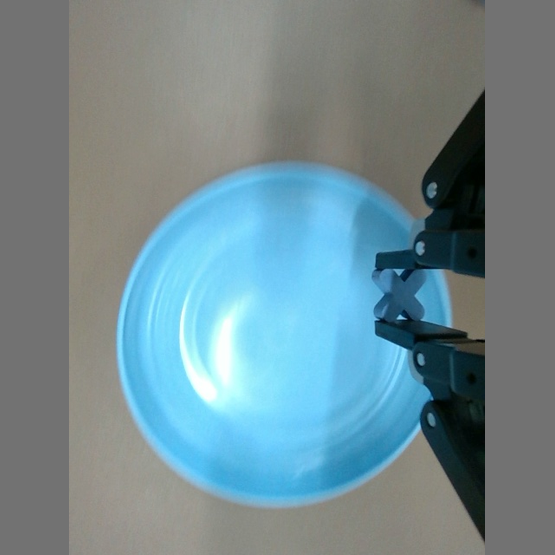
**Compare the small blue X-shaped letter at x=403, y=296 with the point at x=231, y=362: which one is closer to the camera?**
the small blue X-shaped letter at x=403, y=296

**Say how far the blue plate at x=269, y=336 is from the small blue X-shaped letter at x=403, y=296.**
about 9.5 cm

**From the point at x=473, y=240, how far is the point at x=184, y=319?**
about 16.8 cm

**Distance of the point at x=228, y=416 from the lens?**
about 21.3 cm

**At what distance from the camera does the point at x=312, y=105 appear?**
about 22.3 cm

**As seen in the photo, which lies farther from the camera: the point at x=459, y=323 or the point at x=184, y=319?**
the point at x=459, y=323

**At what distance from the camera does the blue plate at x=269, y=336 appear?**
about 21.6 cm

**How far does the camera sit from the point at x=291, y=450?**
about 21.7 cm

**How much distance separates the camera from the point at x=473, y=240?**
about 8.5 cm

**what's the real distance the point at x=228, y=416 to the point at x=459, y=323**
about 17.5 cm

